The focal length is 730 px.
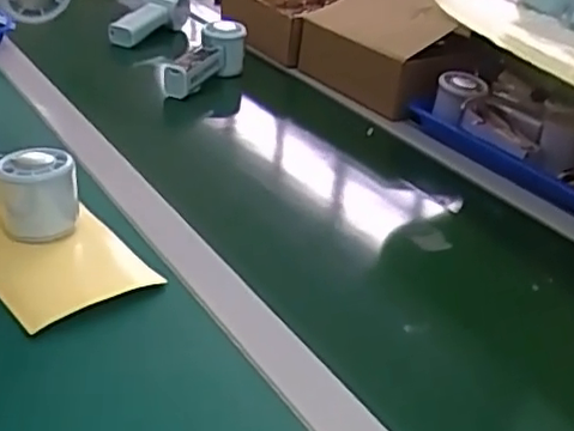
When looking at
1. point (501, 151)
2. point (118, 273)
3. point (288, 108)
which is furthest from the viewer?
point (288, 108)

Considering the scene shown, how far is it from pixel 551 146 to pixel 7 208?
0.526 meters

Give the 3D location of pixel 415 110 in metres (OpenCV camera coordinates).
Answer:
(0.148, -0.121, 0.833)

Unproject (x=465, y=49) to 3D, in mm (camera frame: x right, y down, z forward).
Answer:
(222, -207, 895)

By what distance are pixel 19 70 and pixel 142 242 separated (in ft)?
1.341

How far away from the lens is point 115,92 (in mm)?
1288

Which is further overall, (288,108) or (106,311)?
(288,108)

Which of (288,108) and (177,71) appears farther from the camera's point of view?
(288,108)

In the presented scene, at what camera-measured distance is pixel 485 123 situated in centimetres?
76.8

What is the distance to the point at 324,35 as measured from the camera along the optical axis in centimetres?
93.3

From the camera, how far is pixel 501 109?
80.2cm

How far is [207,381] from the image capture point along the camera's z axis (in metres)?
0.476

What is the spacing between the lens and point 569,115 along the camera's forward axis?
0.754m

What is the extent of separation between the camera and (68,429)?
1.475 feet

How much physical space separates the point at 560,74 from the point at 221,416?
0.407 m

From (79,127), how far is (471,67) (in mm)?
456

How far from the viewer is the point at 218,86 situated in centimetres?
94.9

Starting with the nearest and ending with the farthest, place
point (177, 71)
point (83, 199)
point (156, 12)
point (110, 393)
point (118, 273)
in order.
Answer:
point (110, 393), point (118, 273), point (83, 199), point (177, 71), point (156, 12)

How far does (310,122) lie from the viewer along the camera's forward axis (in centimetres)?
89.9

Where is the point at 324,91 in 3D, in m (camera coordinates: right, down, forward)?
(0.047, -0.158, 0.924)

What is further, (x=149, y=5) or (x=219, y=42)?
(x=149, y=5)

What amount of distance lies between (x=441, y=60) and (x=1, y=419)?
24.17 inches

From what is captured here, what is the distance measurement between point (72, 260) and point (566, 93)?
0.568 m
